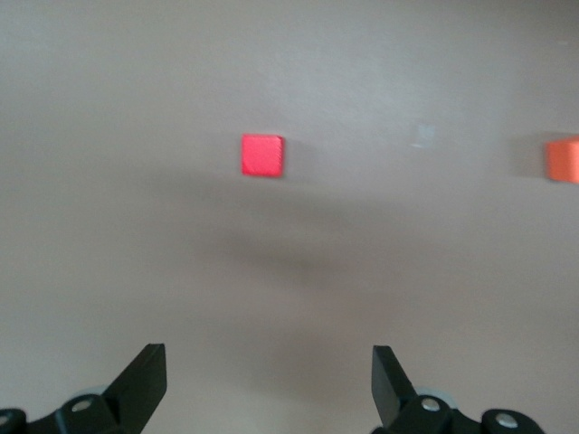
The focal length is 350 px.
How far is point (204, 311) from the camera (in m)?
0.537
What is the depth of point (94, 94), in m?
0.464
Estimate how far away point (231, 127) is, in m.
0.466
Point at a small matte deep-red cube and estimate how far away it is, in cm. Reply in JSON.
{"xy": [262, 149], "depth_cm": 42.7}
